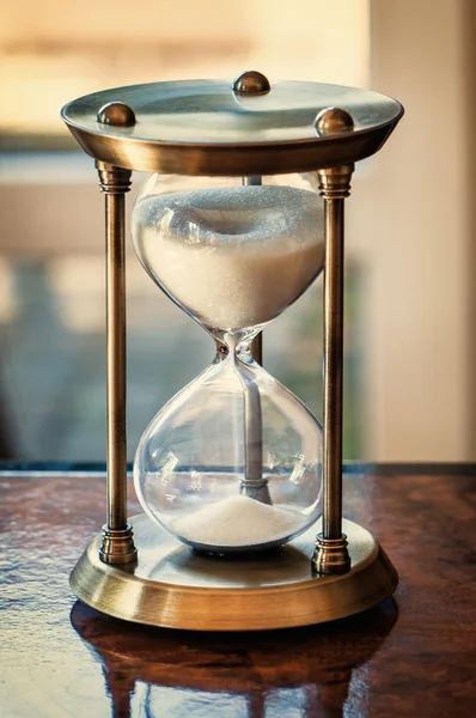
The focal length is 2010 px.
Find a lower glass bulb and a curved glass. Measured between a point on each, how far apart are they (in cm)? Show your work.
Lower glass bulb: pixel (232, 461), depth ≈ 64.4 cm
Curved glass: pixel (233, 405), depth ≈ 63.8 cm
Gap in the image plane ≈ 1.8 cm
Depth gap = 64.4 - 63.8 = 0.6 cm
Distance = √(gap in the image plane² + depth gap²) = √(1.8² + 0.6²) = 1.9 cm
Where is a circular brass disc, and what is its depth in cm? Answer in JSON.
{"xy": [230, 128], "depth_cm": 59.5}
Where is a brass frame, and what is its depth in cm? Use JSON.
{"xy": [249, 163], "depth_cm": 58.6}
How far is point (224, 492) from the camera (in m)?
0.646
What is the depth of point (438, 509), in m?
0.743
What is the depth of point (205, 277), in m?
0.616
